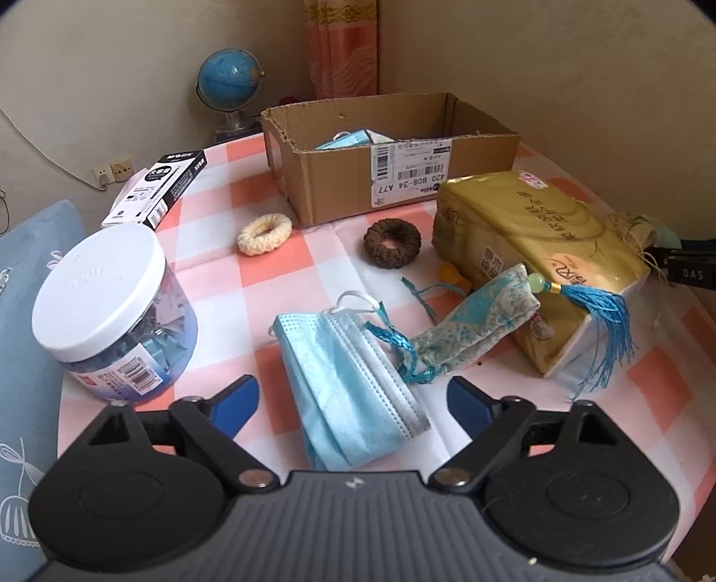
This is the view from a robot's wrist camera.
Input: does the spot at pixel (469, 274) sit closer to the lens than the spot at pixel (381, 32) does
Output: yes
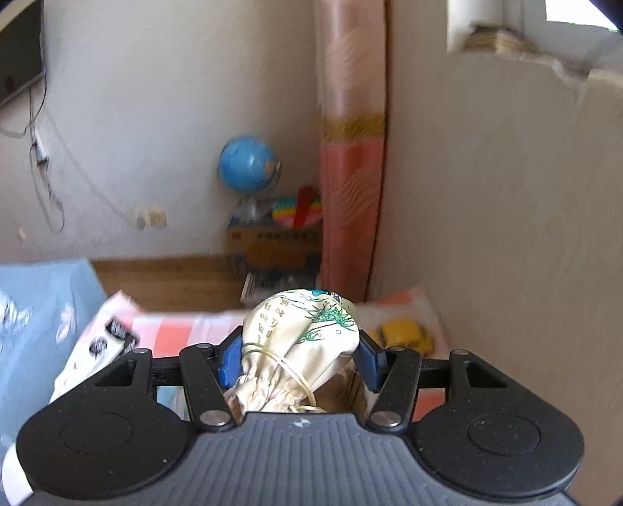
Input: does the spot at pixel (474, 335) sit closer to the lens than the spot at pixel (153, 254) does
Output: yes
